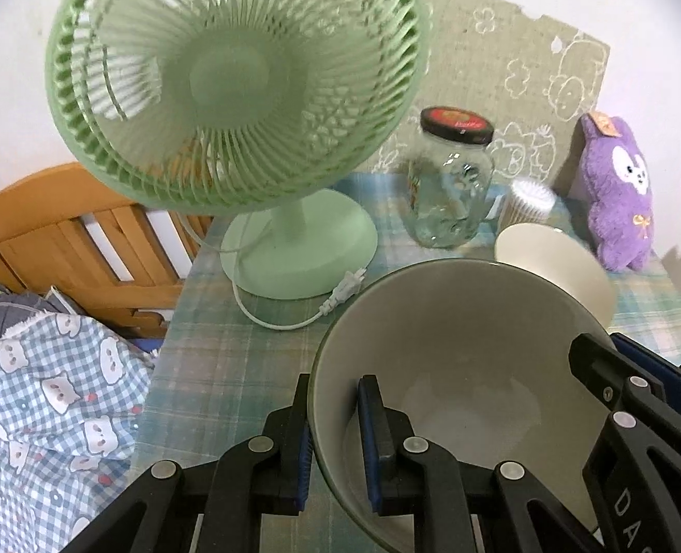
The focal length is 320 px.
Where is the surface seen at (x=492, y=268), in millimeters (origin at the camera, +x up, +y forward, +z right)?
(4, 126, 66)

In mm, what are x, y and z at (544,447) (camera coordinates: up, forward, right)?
(-77, 109, 95)

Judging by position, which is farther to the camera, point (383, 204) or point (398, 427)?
point (383, 204)

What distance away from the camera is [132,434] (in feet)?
1.30

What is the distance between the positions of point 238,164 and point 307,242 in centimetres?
16.5

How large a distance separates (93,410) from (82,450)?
90 mm

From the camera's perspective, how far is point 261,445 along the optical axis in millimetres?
73

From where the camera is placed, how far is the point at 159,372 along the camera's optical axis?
9.56 inches

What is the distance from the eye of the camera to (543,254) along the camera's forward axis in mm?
260

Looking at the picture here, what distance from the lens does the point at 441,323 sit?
138 millimetres

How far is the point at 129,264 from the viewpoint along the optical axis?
1.669ft

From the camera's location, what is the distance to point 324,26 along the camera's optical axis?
0.350ft

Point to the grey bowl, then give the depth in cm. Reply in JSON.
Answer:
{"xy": [461, 354], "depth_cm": 14.4}

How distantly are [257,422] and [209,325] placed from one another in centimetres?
10.8

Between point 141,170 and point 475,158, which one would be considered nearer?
point 141,170

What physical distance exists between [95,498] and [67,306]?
0.48 metres

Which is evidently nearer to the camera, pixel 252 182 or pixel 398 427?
pixel 398 427

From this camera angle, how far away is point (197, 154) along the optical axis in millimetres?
141
